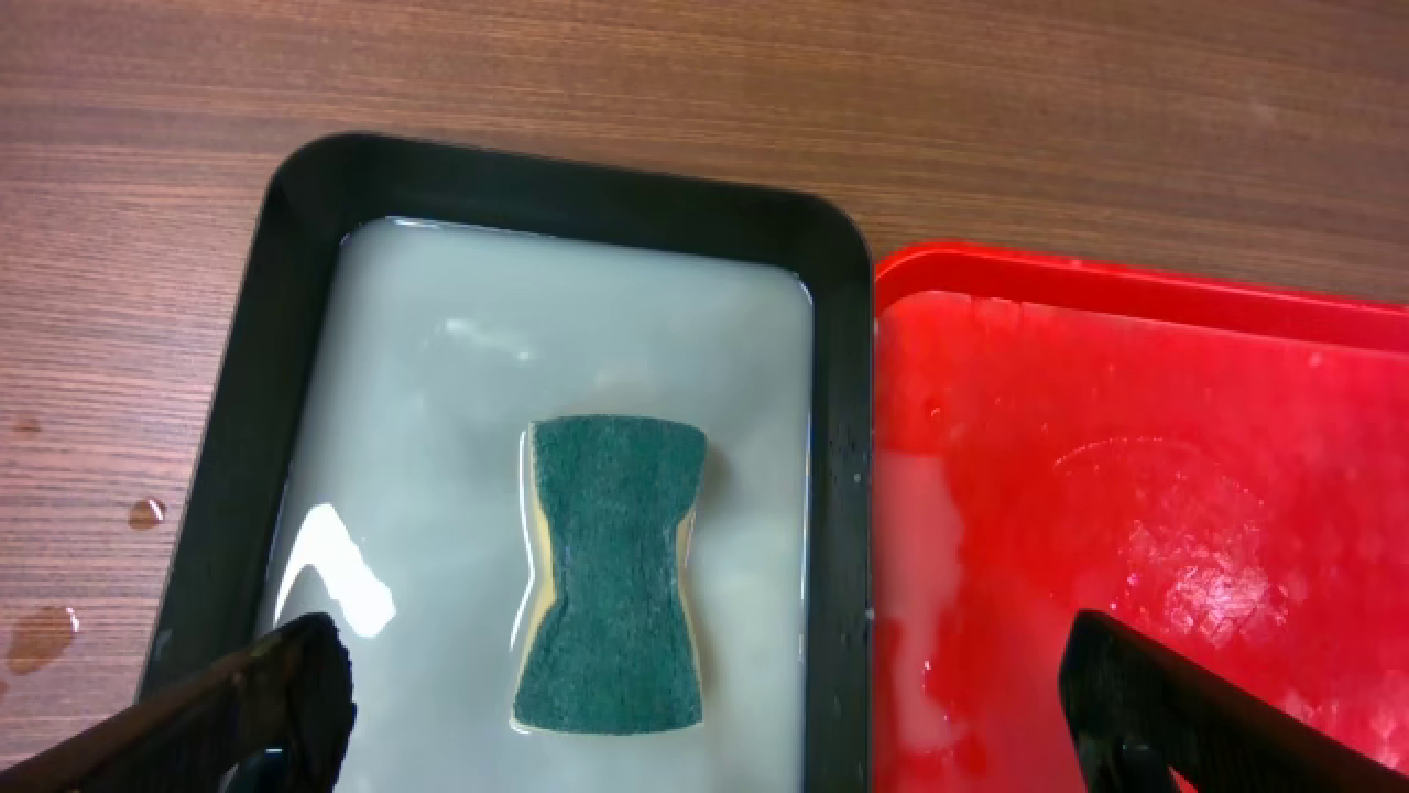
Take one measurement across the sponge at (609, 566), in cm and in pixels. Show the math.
Actual size ≈ 8.8 cm
Opposite edges: (607, 732), (612, 417)
Size in the image = √((612 − 607)² + (732 − 417)²) = 315 px
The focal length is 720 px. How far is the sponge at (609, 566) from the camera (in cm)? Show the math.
Distance from the camera = focal length × actual size / size in the image = 720 × 8.8 / 315 = 20.1 cm
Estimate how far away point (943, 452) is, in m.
0.261
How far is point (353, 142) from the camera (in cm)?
22.0
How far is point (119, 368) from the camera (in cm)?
23.1
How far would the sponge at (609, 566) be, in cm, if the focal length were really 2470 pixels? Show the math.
Distance from the camera = focal length × actual size / size in the image = 2470 × 8.8 / 315 = 69.0 cm
